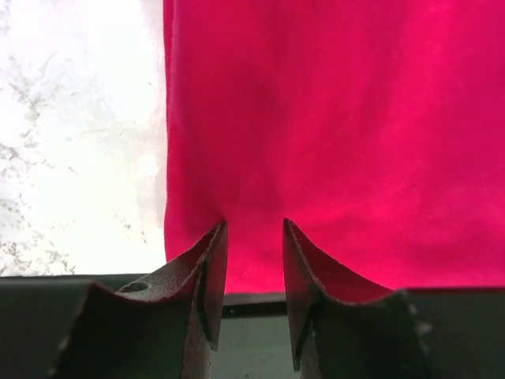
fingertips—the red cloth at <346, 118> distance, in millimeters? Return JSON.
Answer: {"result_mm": 66}
